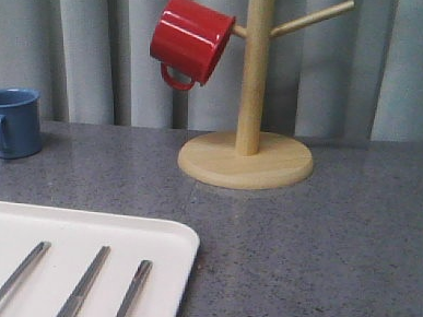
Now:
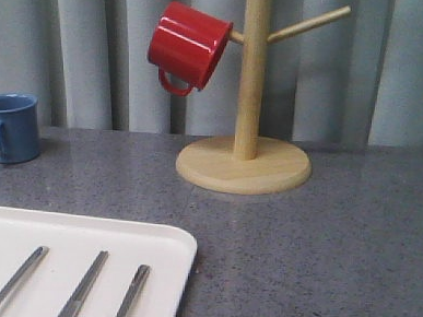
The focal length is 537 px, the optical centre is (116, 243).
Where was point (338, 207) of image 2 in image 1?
[340, 202]
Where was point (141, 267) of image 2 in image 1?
[143, 262]
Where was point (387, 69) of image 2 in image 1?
[390, 63]
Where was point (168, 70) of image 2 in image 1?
[171, 64]
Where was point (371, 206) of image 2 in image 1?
[373, 201]
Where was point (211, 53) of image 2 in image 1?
[214, 47]
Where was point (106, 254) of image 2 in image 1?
[108, 249]
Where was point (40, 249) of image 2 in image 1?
[42, 244]
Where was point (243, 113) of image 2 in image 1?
[245, 107]
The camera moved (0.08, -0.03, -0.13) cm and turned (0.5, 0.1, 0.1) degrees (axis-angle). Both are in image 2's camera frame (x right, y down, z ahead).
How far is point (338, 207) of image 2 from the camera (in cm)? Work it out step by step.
In image 1: (340, 202)
Lens distortion: small
Without the rotation = (340, 202) rotated by (-0.5, -0.1, -0.1) degrees = (339, 206)
Disparity in x = 339 - 338 = 1 px, too small to triangulate
Estimated depth: about 52.4 cm
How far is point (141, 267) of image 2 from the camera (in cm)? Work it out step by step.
In image 1: (143, 262)
Lens distortion: small
Without the rotation = (143, 262) rotated by (-0.5, -0.1, -0.1) degrees = (142, 267)
Disparity in x = 142 - 141 = 1 px, too small to triangulate
Estimated depth: about 43.9 cm
